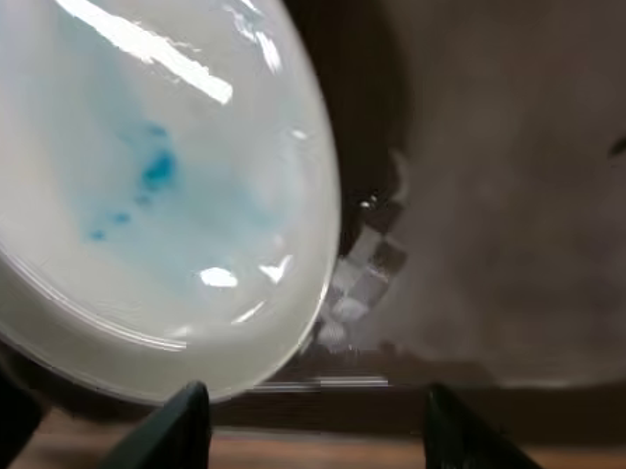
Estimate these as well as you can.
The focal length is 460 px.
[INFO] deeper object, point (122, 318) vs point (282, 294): point (122, 318)
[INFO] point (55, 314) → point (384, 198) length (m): 0.148
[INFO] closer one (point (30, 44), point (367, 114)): point (367, 114)
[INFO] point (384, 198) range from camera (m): 0.131
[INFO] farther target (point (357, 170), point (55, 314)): point (55, 314)
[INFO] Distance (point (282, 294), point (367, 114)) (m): 0.066
